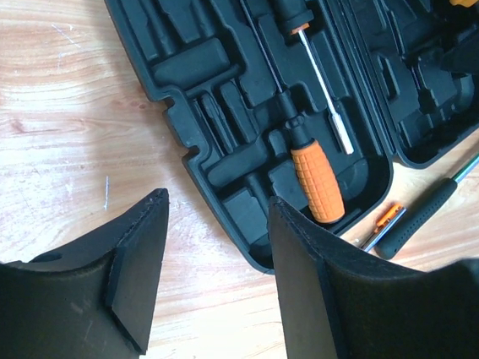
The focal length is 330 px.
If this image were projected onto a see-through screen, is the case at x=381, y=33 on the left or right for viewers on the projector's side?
Right.

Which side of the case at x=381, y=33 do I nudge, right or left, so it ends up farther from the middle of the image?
Left.

